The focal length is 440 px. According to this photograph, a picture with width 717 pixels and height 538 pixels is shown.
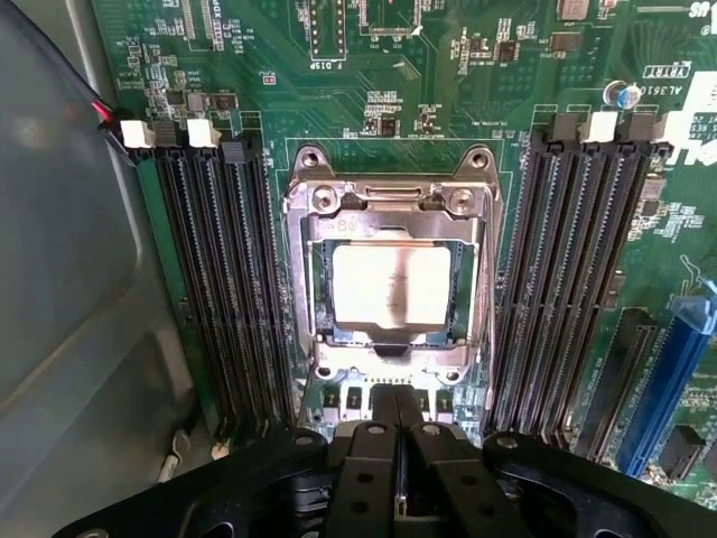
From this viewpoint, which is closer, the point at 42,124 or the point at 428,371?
the point at 42,124

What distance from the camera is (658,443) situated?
0.679 feet

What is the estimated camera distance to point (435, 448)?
100mm

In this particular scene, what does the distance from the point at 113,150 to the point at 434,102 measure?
0.11 m

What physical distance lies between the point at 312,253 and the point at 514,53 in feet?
0.30

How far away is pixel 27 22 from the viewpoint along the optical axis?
108mm

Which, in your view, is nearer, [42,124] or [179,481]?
[179,481]

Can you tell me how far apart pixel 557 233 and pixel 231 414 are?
0.538 ft

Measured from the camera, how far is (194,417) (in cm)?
21.4

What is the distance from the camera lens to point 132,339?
163 mm

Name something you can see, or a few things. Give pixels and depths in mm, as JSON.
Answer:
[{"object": "cpu", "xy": [392, 286], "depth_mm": 163}, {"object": "green motherboard", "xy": [471, 79], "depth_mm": 133}]

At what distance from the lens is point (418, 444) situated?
4.04 inches

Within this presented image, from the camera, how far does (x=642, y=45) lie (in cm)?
12.6

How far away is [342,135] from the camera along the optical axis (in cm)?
14.5

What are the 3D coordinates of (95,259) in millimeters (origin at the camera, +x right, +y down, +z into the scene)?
(-84, -5, 141)

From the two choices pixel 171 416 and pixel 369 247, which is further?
pixel 171 416

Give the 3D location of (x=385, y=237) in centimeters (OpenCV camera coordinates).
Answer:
(1.0, -1.3, 15.4)

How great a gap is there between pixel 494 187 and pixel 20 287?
14.1 cm
